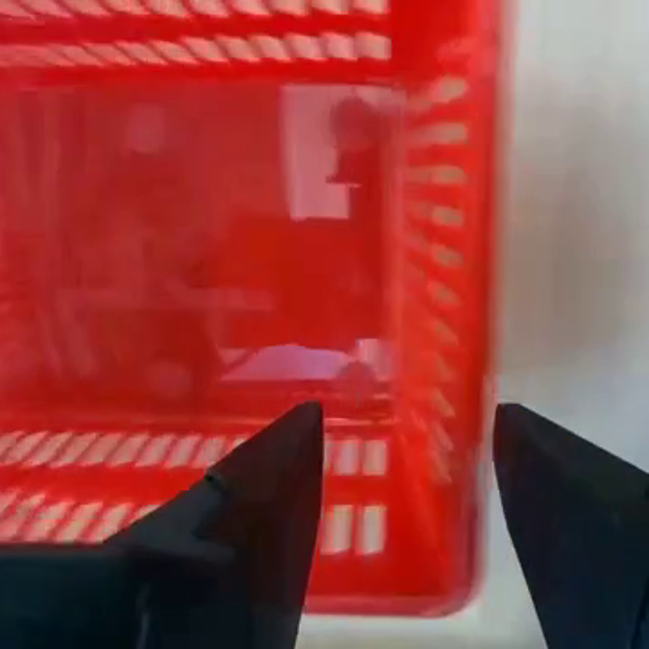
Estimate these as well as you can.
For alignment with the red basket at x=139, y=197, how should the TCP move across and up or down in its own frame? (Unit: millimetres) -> 69 mm to the left, 36 mm up
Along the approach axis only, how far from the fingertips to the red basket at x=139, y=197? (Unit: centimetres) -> 5.6 cm
